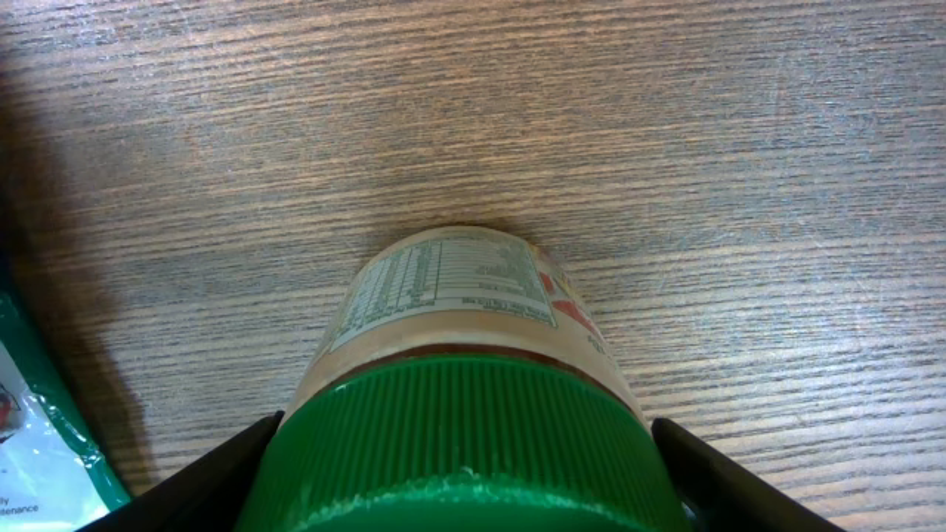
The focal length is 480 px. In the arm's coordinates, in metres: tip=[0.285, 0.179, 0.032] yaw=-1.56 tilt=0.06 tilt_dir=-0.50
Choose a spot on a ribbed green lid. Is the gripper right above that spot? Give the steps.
Ribbed green lid: pixel (466, 444)
Where the gripper would land: (463, 331)
Error right in the image ≈ -0.001 m
Error up in the image ≈ 0.028 m (as if seen from straight overhead; perspective puts the point's pixel below the landing spot)
Image right, in the arm's axes = (cos(yaw), sin(yaw)) = (cos(-1.56), sin(-1.56)) = (0.011, -1.000)
Image up, in the arm's axes = (-sin(yaw), cos(yaw)) = (1.000, 0.011)
Move = error right · image right + error up · image up = -0.001 · (0.011, -1.000) + 0.028 · (1.000, 0.011) = (0.028, 0.001) m
Target = tip + move = (0.285, 0.179) + (0.028, 0.001) = (0.313, 0.180) m
Length of the move = √(0.028² + 0.001²) = 0.028 m
Lined up (within 0.02 m)? 0.028 ≥ 0.02, so no
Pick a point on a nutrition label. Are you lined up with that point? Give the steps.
Nutrition label: pixel (444, 288)
Where the gripper would land: (463, 331)
Error right in the image ≈ -0.004 m
Error up in the image ≈ 0.032 m
Image right, in the arm's axes = (cos(yaw), sin(yaw)) = (cos(-1.56), sin(-1.56)) = (0.011, -1.000)
Image up, in the arm's axes = (-sin(yaw), cos(yaw)) = (1.000, 0.011)
Move = error right · image right + error up · image up = -0.004 · (0.011, -1.000) + 0.032 · (1.000, 0.011) = (0.032, 0.004) m
Target = tip + move = (0.285, 0.179) + (0.032, 0.004) = (0.317, 0.183) m
Length of the move = √(0.032² + 0.004²) = 0.032 m
Lined up (within 0.02 m)? 0.032 ≥ 0.02, so no
